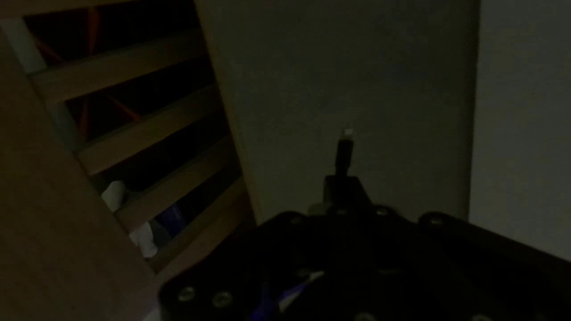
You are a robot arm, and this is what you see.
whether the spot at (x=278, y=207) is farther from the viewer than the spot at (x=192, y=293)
Yes
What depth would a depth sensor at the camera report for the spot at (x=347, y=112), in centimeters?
20.4
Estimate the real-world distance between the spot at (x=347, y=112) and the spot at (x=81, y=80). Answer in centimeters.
16.9
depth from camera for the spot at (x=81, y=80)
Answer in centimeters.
20.8
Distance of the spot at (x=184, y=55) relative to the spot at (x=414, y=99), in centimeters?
18.0
